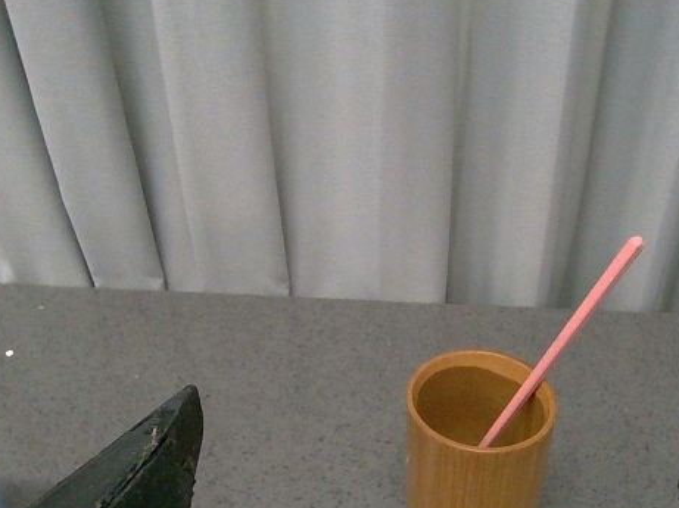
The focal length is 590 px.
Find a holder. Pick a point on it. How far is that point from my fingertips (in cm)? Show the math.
Where the fingertips would meet: pixel (429, 402), depth ≈ 10.0 cm
Holder: pixel (480, 488), depth ≈ 30.6 cm
Ahead = object depth − fingertip depth = 30.6 − 10.0 = 20.6 cm
Right of the fingertips ≈ 4.3 cm
Down from the fingertips ≈ 9.1 cm
Distance = √(ahead² + right² + down²) = √(20.6² + 4.3² + 9.1²) = 22.9 cm
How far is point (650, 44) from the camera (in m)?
0.530
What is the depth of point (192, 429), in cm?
9.4
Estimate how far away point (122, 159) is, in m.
0.578
